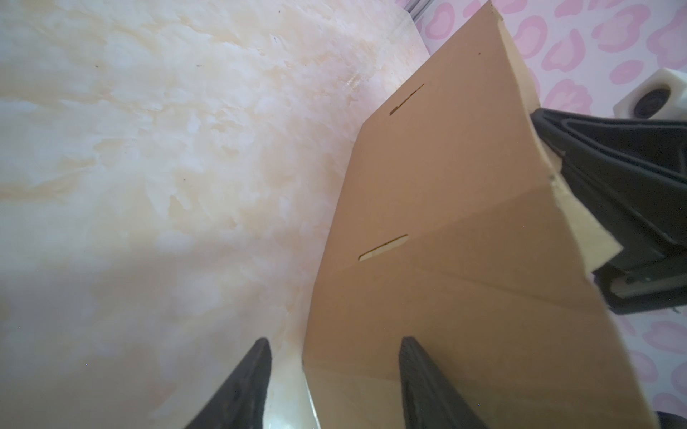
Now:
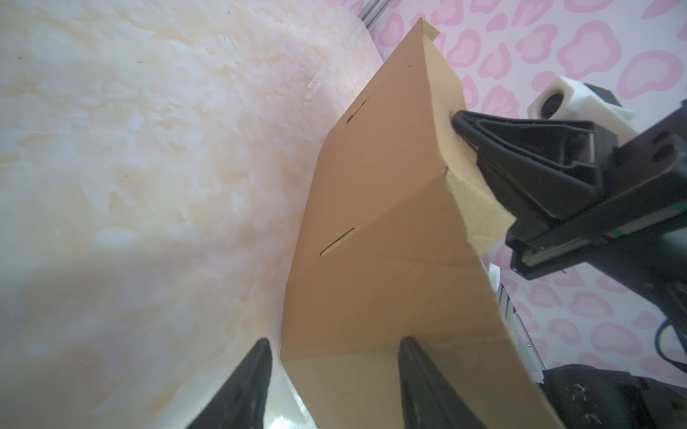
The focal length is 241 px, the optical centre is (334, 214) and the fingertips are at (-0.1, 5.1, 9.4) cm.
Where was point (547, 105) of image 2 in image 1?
[644, 102]
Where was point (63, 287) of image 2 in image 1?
[128, 288]
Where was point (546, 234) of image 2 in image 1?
[658, 263]
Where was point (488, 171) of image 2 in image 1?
[577, 182]
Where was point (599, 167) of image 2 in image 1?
out of view
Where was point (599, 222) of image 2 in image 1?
out of view
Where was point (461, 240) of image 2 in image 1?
[574, 273]
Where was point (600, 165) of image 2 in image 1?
out of view
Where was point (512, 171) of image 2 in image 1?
[614, 183]
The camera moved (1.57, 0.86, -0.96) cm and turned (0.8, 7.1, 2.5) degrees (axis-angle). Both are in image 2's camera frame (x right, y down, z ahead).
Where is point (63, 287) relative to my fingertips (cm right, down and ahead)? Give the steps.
In image 1: (128, 288)
Lens distortion: small
Without the rotation = (128, 288) rotated by (-0.8, -7.1, -2.5) degrees = (73, 312)
Shift in y = 312 - 287 = 25 px
Pixels from centre = 312 - 214 = 98 px
Depth = (focal length * move down - pixels from centre * move ahead) / shift = (241 * 0.86 - 98 * (-0.96)) / 25 = (207.26 - (-94.08)) / 25 = 301.34 / 25 = 12.1 cm
Right of the camera ~ -13.7 cm
Down from the camera ~ 3.4 cm
From the fingertips = (right, down, depth) - fingertips = (-13.7, 3.4, 12.1) - (-0.1, 5.1, 9.4) = (-13.6, -1.7, 2.7) cm
If I closed now, would that point be between the fingertips? no
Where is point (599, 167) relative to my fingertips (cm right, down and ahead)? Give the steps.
In image 1: out of view, so can't triangulate
Depth by eye ~ 12.1 cm
Right of the camera ~ 13.4 cm
Down from the camera ~ -2.2 cm
From the fingertips = (right, down, depth) - fingertips = (13.4, -2.2, 12.1) - (-0.1, 5.1, 9.4) = (13.5, -7.3, 2.7) cm
If I closed now, would that point be between the fingertips? no
